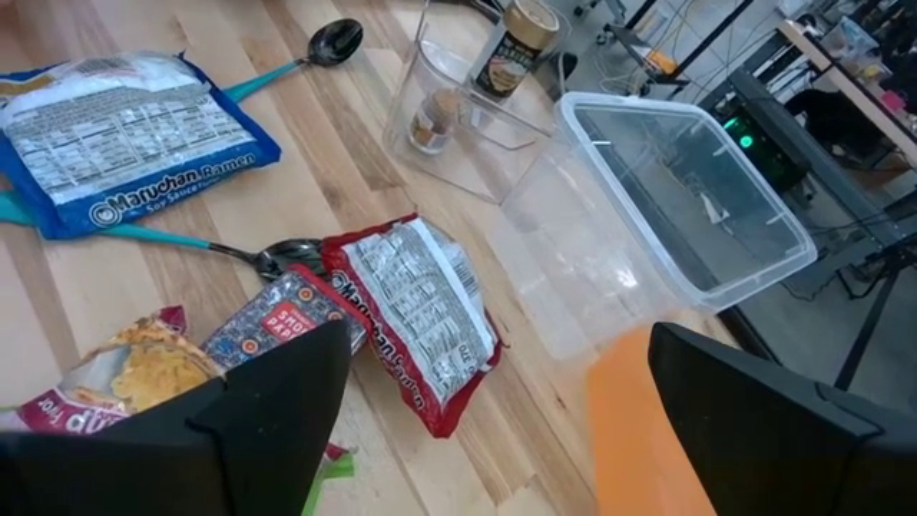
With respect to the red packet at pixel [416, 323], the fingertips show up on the right side of the frame.
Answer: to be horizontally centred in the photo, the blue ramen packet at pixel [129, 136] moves right.
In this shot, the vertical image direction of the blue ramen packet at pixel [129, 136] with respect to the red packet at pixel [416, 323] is up.
